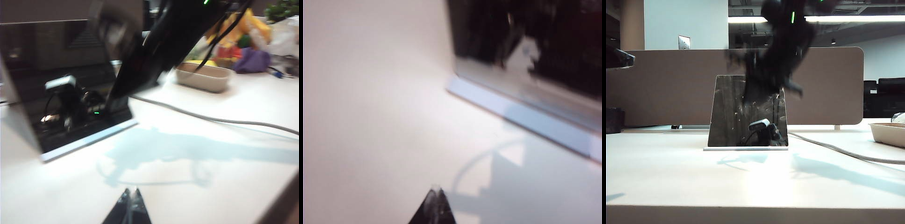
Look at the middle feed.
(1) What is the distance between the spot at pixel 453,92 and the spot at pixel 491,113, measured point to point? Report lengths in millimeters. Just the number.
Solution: 45
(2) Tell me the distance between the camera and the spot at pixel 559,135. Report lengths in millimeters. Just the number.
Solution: 176
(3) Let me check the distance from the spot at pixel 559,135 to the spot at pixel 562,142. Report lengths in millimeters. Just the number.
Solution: 6
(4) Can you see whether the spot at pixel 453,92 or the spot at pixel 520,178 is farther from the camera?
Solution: spot at pixel 453,92
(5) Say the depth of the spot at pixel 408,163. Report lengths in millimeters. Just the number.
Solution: 231
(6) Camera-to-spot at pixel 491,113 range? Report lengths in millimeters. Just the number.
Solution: 202
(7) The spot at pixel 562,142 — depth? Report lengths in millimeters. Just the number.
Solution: 176
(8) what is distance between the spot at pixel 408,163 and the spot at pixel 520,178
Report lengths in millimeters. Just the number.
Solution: 116
